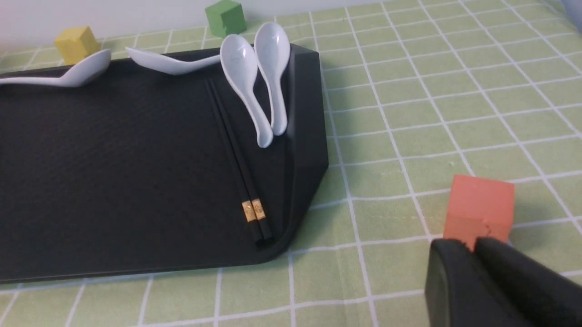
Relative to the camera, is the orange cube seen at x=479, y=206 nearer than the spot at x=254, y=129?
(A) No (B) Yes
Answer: (B)
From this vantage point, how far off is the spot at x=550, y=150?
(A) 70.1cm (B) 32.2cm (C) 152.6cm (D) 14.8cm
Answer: (B)
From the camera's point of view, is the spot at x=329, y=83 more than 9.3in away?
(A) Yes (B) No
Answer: (A)
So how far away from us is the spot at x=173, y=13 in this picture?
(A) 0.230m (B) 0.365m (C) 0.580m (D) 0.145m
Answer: (C)
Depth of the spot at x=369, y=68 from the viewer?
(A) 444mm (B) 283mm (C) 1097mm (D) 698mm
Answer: (A)
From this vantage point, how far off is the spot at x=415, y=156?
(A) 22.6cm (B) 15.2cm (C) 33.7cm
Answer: (C)
